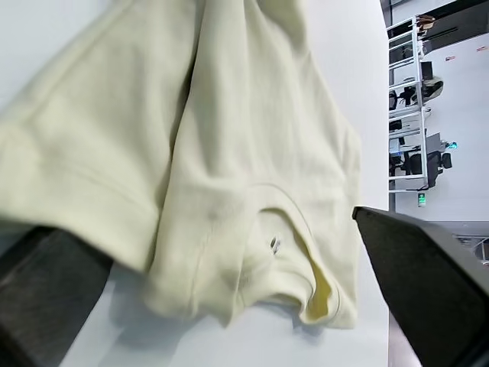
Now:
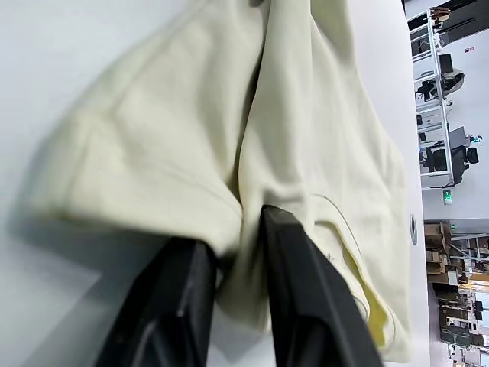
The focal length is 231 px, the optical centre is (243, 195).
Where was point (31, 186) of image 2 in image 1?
out of view
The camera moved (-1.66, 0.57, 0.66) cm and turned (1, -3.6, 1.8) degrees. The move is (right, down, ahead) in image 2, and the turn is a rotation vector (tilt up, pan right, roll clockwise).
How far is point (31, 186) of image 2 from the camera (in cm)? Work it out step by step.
In image 1: out of view, so can't triangulate
Depth ≈ 6.1 cm
